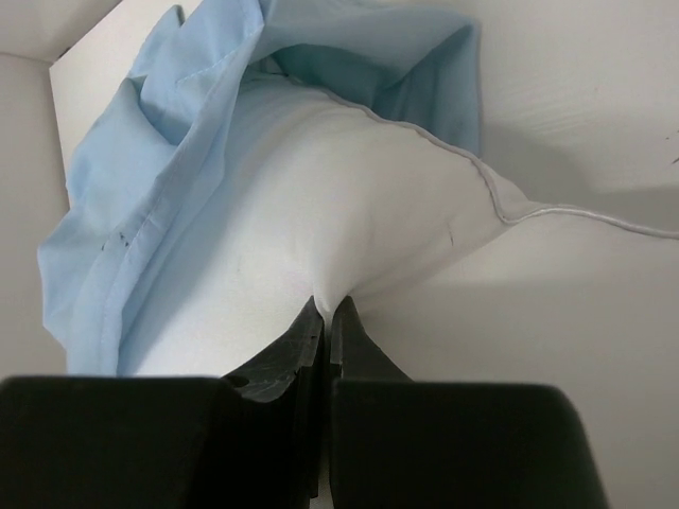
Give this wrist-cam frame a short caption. Gripper pinching white fabric
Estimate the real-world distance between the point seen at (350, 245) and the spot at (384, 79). That's roughly 0.161 m.
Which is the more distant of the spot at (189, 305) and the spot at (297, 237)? The spot at (189, 305) is farther.
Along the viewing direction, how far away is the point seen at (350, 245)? Somewhere near 0.151 m.
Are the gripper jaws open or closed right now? They're closed, with the tips nearly touching.
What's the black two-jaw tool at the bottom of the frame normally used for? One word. Grasping
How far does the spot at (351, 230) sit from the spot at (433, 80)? I get 0.167 m.
